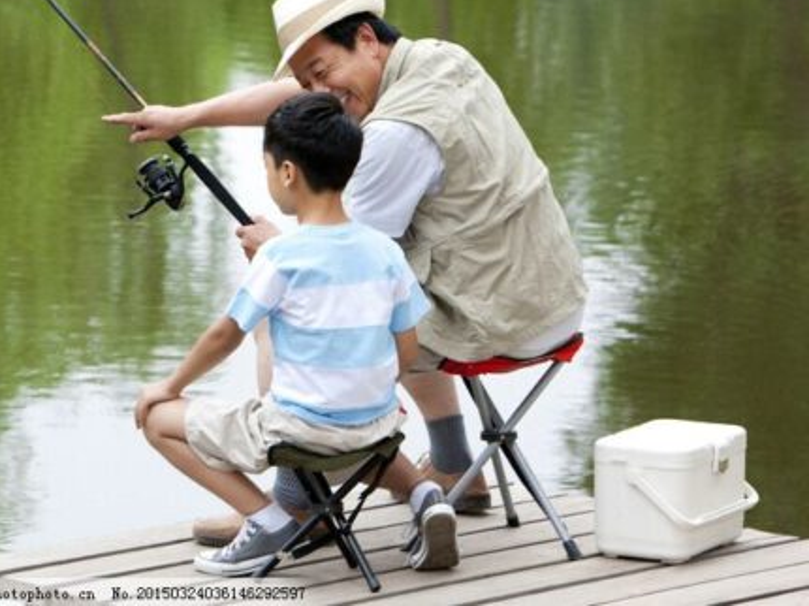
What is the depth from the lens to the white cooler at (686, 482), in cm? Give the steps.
Edges: (593, 490), (756, 491)
Actual size across the view ≈ 25.2 cm
Size in the image = √((756 - 593)² + (491 - 490)²) = 163 px
Focal length ≈ 5740 px
Depth = focal length × actual size / size in the image = 5740 × 25.2 / 163 = 887.4 cm
